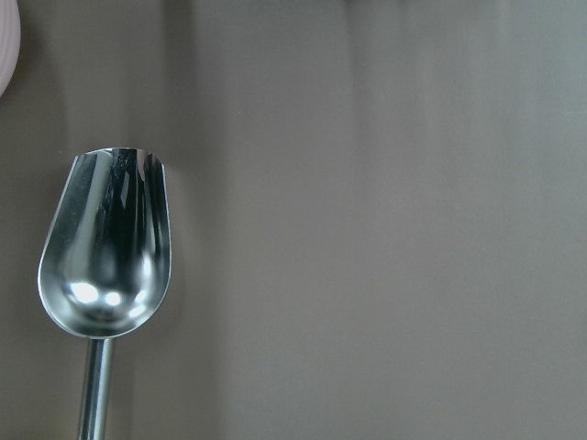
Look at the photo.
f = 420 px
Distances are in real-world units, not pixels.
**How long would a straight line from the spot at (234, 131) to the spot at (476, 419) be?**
0.322 m or so.

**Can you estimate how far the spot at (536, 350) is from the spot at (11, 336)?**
roughly 0.447 m

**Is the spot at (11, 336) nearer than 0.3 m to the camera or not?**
no

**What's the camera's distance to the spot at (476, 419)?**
0.367 m, roughly.

